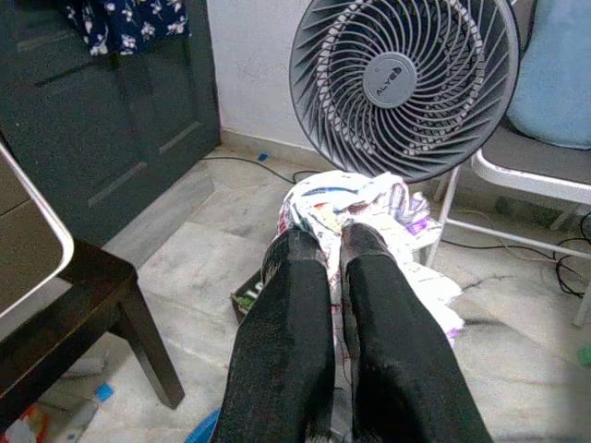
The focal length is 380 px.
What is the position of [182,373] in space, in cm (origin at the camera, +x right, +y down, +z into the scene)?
(-26.3, 36.1, 85.6)

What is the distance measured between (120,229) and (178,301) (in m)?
0.356

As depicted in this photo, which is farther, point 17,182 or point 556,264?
point 556,264

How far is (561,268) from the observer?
109.0cm

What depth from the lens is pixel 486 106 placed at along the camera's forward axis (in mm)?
405

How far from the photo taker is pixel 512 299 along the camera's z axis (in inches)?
39.87

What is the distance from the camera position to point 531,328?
94.9 centimetres

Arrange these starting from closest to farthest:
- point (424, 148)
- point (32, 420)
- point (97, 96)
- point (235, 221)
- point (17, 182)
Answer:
point (17, 182), point (424, 148), point (32, 420), point (97, 96), point (235, 221)

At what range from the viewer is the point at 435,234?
12.2 centimetres

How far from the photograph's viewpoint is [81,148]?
0.973 meters

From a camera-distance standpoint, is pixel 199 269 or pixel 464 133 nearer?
pixel 464 133

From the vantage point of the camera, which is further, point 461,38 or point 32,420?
point 32,420

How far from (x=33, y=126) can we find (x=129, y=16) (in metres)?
0.339

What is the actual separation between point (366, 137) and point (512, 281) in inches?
32.85

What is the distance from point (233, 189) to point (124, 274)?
833 mm

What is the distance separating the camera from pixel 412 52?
41.5 centimetres

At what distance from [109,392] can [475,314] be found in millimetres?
909

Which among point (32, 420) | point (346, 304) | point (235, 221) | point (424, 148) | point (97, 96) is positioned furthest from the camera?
point (235, 221)

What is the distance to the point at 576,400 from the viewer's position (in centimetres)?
82.9

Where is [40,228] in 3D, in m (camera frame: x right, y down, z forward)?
(-0.276, 0.012, 0.398)

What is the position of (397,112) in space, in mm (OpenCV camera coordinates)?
(121, -125, 442)

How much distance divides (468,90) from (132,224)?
3.559ft

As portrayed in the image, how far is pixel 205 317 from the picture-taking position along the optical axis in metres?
0.963
